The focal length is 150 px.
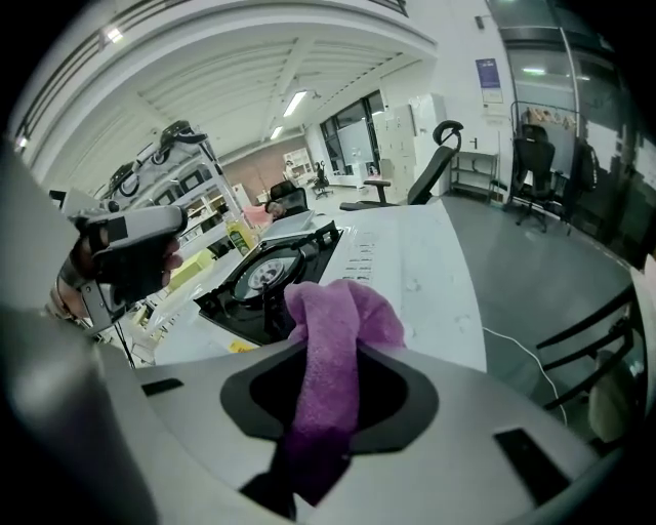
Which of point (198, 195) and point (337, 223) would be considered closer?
point (337, 223)

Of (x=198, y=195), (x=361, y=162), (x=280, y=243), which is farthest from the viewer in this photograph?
(x=361, y=162)

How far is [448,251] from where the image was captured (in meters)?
0.257

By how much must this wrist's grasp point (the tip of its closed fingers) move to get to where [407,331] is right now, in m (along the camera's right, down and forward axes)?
(0.104, 0.036, 0.075)

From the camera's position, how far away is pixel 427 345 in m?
0.159

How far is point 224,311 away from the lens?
19.8 centimetres

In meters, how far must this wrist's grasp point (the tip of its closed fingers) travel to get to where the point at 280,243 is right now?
0.235

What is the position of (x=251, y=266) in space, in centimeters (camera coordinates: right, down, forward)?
(-15.8, 0.5, 27.9)

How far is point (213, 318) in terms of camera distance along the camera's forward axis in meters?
0.191

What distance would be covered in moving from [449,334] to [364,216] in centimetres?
40.6

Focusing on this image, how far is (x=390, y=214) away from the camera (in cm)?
44.1

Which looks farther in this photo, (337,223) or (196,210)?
(196,210)

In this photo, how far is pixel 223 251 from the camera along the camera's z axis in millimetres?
1870

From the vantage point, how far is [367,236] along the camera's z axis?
0.750 ft

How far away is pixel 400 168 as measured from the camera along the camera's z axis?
8.423 feet

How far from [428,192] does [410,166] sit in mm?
2303

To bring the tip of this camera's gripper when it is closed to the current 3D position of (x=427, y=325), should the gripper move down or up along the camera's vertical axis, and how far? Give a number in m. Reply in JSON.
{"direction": "down", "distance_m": 0.028}

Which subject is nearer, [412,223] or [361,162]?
[412,223]

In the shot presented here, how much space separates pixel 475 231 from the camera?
4.409 feet

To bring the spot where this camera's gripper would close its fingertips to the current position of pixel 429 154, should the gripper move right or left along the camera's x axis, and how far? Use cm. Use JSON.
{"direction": "right", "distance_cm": 154.0}

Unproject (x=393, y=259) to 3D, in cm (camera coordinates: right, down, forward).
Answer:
(7.2, -0.4, 17.9)

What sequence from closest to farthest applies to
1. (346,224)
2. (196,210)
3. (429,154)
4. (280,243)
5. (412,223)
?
(280,243)
(412,223)
(346,224)
(429,154)
(196,210)

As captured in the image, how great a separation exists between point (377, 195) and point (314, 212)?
3.430 meters

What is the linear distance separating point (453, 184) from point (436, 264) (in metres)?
2.924

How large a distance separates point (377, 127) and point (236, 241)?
11.488ft

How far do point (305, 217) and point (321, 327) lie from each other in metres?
0.566

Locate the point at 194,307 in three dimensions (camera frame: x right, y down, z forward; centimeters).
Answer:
(-45.0, 14.1, 39.3)
